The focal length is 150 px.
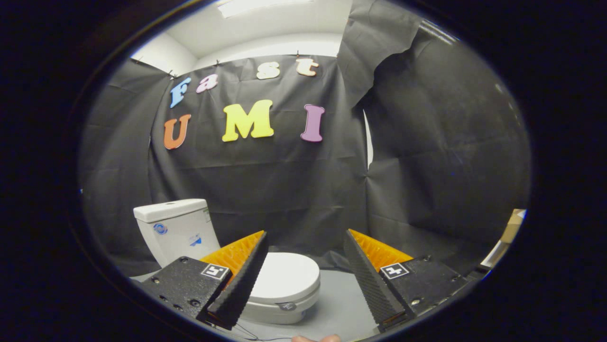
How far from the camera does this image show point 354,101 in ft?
2.794

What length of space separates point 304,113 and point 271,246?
4.034ft

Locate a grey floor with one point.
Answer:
(338, 303)

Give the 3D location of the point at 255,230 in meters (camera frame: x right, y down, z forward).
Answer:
(-0.418, 0.524, 1.087)

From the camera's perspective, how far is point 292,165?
1.067 metres

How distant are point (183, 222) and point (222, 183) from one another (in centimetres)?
64.0

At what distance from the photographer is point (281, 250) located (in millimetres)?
1112

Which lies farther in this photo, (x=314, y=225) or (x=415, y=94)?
(x=314, y=225)

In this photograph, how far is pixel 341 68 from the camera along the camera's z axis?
94.3 cm

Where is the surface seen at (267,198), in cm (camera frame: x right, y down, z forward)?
(-29.7, 21.0, 107.6)

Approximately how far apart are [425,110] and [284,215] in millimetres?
1130

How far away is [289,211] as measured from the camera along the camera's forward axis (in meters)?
1.113

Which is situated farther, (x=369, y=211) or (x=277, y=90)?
(x=277, y=90)

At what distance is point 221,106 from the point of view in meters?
0.929

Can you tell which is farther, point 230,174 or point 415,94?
point 230,174

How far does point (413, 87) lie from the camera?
36.0 centimetres

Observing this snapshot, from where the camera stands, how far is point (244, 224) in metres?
1.067

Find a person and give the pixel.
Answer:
(329, 339)

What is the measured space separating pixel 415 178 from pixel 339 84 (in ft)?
3.212
